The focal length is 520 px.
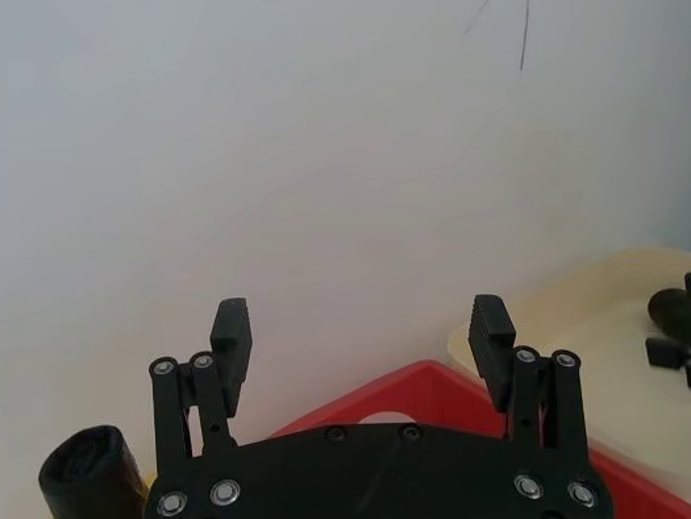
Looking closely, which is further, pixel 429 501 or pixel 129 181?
pixel 129 181

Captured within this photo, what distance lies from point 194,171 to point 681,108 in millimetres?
696

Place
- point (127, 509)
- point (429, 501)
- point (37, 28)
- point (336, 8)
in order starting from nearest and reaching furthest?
point (429, 501)
point (127, 509)
point (37, 28)
point (336, 8)

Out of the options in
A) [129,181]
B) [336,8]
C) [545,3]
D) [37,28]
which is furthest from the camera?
[545,3]

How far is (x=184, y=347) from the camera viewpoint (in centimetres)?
40.8

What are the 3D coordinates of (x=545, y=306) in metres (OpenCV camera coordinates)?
(0.246, 0.058, 0.636)

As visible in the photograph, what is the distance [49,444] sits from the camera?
36.2 centimetres

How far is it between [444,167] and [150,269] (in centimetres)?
29.9

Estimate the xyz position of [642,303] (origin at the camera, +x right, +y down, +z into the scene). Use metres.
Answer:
(0.404, 0.060, 0.699)

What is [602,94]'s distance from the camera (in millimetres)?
624

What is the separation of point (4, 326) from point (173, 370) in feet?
0.83

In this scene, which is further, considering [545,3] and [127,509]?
[545,3]

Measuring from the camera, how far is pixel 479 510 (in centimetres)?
10.0

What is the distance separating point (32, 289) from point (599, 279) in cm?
64.8

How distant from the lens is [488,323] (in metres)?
0.17

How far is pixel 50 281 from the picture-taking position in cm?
34.3

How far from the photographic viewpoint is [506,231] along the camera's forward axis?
60.3 centimetres

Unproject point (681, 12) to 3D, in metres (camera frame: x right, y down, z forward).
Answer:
(0.427, -0.314, 0.661)

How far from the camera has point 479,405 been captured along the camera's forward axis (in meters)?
0.44

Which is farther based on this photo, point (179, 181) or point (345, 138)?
point (345, 138)

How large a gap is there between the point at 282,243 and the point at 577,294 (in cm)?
42.4

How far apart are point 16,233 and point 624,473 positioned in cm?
42.7

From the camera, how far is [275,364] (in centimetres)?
46.1
